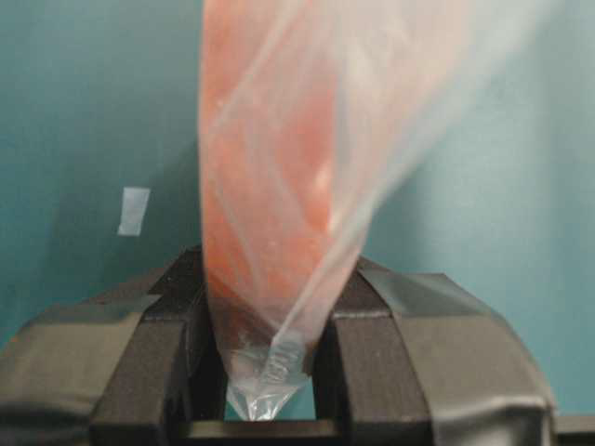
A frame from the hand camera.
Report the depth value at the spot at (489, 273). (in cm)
16.2 cm
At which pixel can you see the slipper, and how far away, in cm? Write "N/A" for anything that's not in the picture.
N/A
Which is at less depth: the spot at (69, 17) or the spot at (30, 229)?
the spot at (30, 229)
